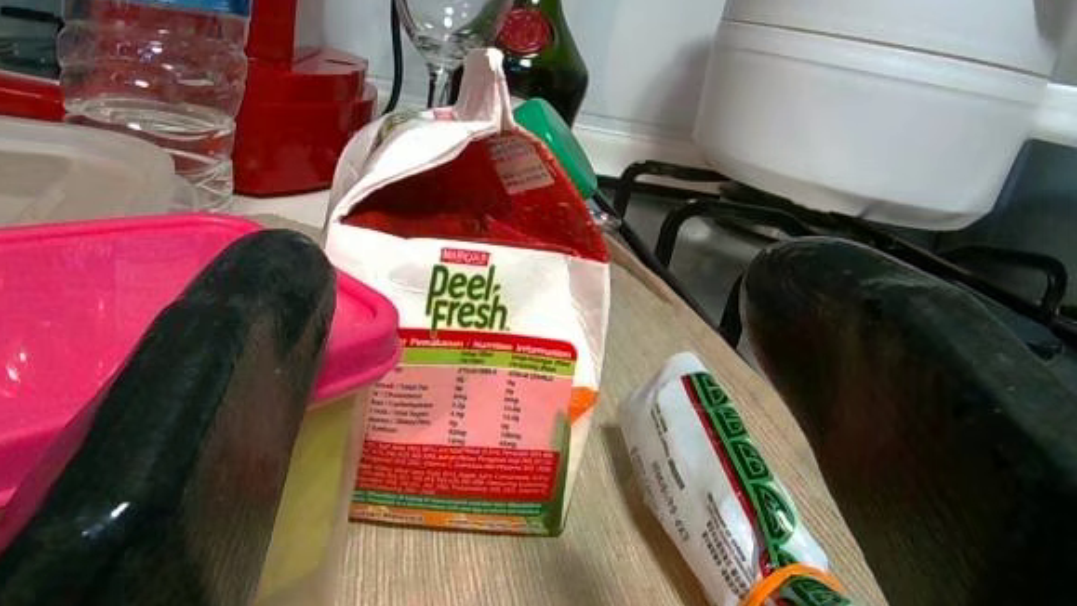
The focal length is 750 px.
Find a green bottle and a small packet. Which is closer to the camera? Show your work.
Green bottle: pixel (542, 60), depth ≈ 49.7 cm
Small packet: pixel (715, 497), depth ≈ 15.7 cm
Comparison: 15.7 < 49.7
Closer to the camera: small packet
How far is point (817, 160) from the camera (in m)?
0.411
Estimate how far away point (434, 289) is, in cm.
15.6
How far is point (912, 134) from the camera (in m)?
0.388
